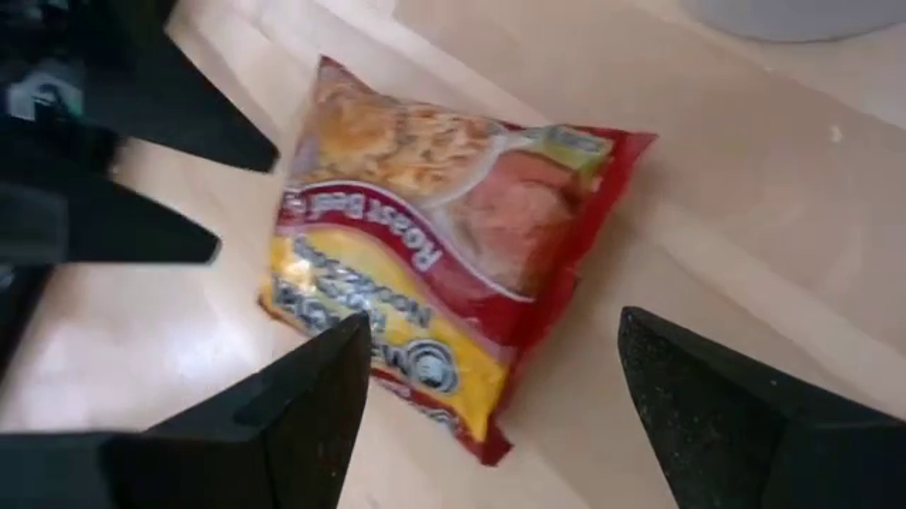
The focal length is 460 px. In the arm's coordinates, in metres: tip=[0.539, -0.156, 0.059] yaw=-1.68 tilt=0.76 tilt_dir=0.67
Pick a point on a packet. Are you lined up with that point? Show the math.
Packet: pixel (440, 242)
Spot straight below the gripper: (560, 329)
Offset right in the image ≈ -0.033 m
Offset up in the image ≈ 0.028 m
Image right, in the arm's axes = (cos(yaw), sin(yaw)) = (cos(-1.68), sin(-1.68)) = (-0.109, -0.994)
Image up, in the arm's axes = (-sin(yaw), cos(yaw)) = (0.994, -0.109)
Move = offset right × image right + offset up × image up = -0.033 × (-0.109, -0.994) + 0.028 × (0.994, -0.109) = (0.031, 0.030) m
Target = tip + move = (0.539, -0.156) + (0.031, 0.030) = (0.570, -0.126) m
Length of the move = √(0.031² + 0.030²) = 0.043 m
Lined up (within 0.02 m)? 0.043 ≥ 0.02, so no
